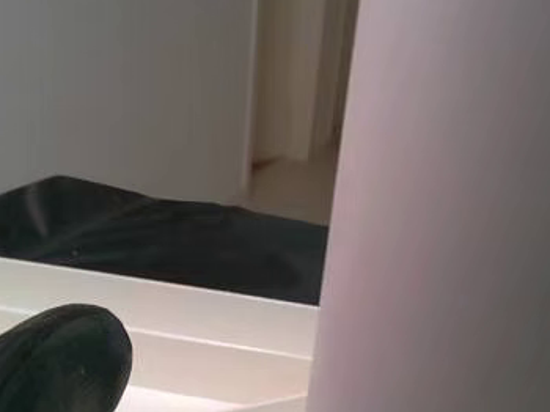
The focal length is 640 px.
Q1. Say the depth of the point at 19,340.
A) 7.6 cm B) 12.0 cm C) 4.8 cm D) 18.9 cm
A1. A

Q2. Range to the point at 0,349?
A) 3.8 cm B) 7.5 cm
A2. B

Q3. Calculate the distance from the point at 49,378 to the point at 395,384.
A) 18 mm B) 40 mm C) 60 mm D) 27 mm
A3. B

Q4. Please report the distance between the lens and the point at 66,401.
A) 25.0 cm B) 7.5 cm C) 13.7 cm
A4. B

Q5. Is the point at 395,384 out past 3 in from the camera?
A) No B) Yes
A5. A

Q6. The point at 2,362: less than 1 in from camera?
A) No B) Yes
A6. A

